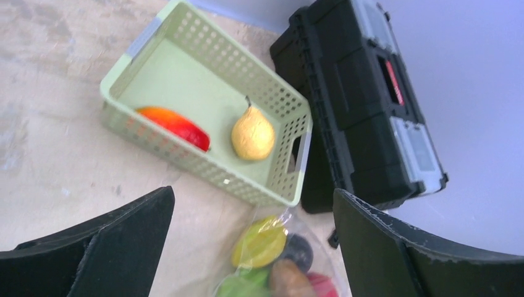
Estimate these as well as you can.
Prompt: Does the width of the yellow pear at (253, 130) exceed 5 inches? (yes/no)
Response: no

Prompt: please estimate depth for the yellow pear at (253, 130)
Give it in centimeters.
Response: Around 41.8 centimeters.

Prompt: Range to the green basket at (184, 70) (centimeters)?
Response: The green basket at (184, 70) sits about 44.5 centimeters away.

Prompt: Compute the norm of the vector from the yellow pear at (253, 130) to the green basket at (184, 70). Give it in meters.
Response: My estimate is 0.157 meters.

